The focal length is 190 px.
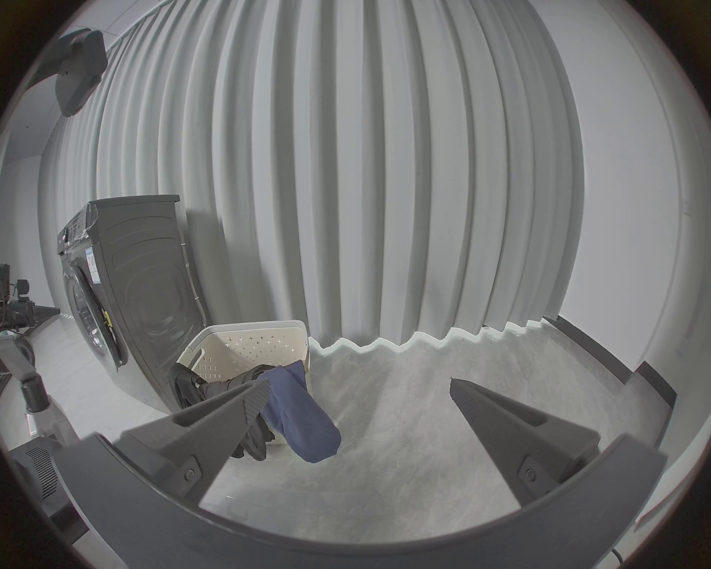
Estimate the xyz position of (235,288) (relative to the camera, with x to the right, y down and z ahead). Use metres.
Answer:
(-0.583, 0.019, 0.847)

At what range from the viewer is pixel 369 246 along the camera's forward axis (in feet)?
2.71

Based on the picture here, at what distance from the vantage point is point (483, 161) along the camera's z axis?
2.360 ft

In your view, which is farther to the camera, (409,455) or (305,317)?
(305,317)

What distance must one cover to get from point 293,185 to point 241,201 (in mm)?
256

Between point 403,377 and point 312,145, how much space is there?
1.05 metres

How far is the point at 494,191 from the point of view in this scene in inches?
29.36

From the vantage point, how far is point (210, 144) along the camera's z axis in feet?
2.18

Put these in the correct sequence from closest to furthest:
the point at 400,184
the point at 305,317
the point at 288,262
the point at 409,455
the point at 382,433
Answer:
the point at 409,455 → the point at 382,433 → the point at 400,184 → the point at 288,262 → the point at 305,317

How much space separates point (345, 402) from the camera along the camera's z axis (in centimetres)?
69.5

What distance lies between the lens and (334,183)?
2.514 ft

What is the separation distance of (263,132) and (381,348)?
1186mm

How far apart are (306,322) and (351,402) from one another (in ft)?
1.58

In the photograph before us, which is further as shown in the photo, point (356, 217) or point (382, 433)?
point (356, 217)

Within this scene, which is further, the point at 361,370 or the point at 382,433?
the point at 361,370

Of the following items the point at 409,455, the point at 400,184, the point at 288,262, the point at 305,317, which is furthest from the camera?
the point at 305,317

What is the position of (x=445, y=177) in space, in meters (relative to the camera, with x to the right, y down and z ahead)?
(0.401, -0.478, 0.753)

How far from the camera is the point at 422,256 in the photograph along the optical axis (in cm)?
88.1

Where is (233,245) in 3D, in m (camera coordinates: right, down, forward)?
(-0.563, -0.178, 0.792)

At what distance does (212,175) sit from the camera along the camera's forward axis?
0.73 m

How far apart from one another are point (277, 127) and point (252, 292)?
76.8 cm

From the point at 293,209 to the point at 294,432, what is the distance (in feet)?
2.67

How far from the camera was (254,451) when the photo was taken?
0.37 meters
